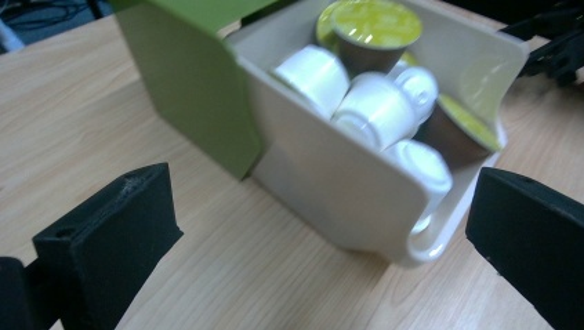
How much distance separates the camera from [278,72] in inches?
6.83

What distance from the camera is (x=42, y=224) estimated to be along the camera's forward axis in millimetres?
220

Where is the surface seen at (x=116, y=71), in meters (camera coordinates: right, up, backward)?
(-0.195, 0.105, -0.332)

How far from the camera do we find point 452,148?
188 mm

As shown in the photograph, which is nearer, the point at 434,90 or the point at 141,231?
the point at 141,231

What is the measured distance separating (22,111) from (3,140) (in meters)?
0.038

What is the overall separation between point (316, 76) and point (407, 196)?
0.086 metres

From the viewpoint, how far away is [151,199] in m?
0.073

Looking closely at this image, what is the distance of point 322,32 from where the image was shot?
0.213 meters

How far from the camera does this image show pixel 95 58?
1.132ft

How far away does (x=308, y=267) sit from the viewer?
0.679 ft

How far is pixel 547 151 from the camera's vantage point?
0.911 ft

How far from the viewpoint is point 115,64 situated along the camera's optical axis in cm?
33.9

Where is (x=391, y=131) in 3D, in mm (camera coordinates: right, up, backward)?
(58, 19, -175)

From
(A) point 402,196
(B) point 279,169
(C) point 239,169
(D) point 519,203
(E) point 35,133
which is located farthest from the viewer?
(E) point 35,133

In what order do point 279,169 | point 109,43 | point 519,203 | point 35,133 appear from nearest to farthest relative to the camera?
point 519,203 → point 279,169 → point 35,133 → point 109,43

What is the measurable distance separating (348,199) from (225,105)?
9.1 centimetres

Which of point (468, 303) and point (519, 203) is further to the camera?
point (468, 303)

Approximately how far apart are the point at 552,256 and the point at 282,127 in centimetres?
12.3

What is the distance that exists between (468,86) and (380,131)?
0.092 m

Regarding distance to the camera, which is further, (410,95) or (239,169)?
(239,169)

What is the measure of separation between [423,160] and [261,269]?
12.6cm

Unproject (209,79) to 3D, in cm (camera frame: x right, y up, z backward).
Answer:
(-4.8, 5.0, -17.4)
